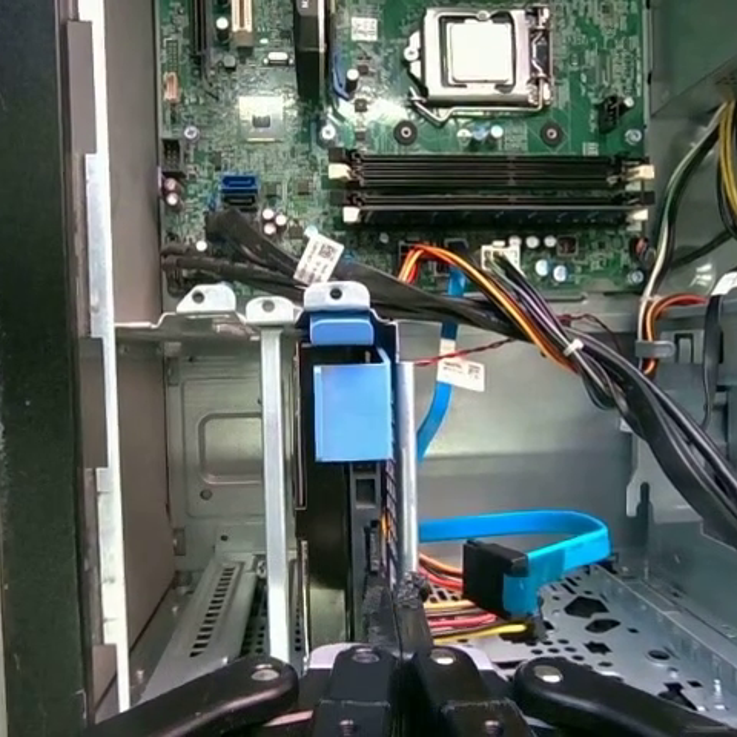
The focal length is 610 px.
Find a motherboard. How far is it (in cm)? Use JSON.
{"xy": [384, 126], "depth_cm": 30.0}
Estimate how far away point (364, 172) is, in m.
0.289
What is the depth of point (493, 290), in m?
0.257
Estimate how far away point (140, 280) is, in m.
0.256
